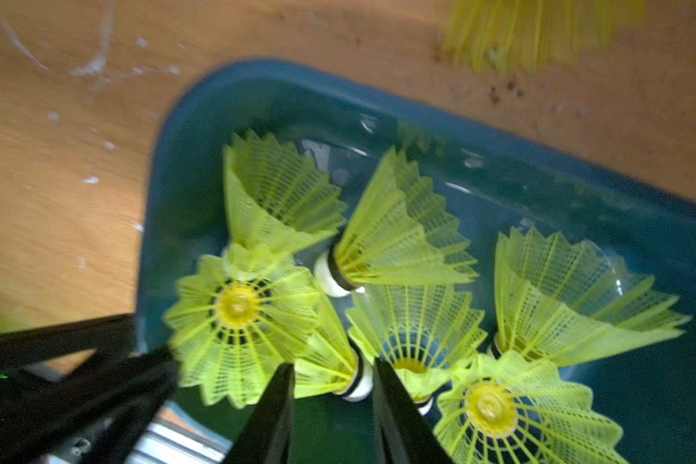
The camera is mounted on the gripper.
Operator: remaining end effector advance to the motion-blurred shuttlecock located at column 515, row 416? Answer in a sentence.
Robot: The approach-axis offset between the TCP and the motion-blurred shuttlecock located at column 515, row 416 is 2.0cm.
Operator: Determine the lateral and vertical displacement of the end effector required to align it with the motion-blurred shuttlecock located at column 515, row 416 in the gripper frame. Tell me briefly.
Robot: You'd move 9.9cm right and 5.5cm down.
